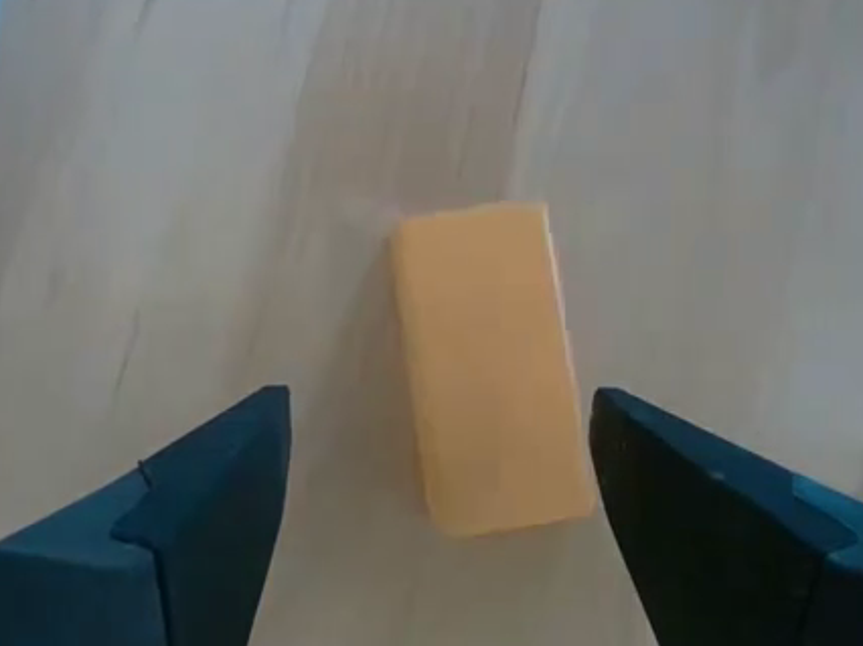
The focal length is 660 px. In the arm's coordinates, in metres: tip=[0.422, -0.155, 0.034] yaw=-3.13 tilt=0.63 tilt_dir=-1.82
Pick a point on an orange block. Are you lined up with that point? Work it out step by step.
Orange block: pixel (489, 365)
Going straight down, the gripper lands at: (408, 437)
Offset right in the picture ~ 0.015 m
Offset up in the picture ~ 0.014 m
Picture right, in the arm's axes = (cos(yaw), sin(yaw)) = (cos(-3.13), sin(-3.13)) = (-1.000, -0.012)
Picture up, in the arm's axes = (-sin(yaw), cos(yaw)) = (0.012, -1.000)
Move = offset right * picture right + offset up * picture up = 0.015 * (-1.000, -0.012) + 0.014 * (0.012, -1.000) = (-0.015, -0.014) m
Target = tip + move = (0.422, -0.155) + (-0.015, -0.014) = (0.407, -0.169) m
Distance to move = sqrt((-0.015)**2 + (-0.014)**2) = 0.021 m
Lined up (within 0.02 m)? 0.021 >= 0.02, so no
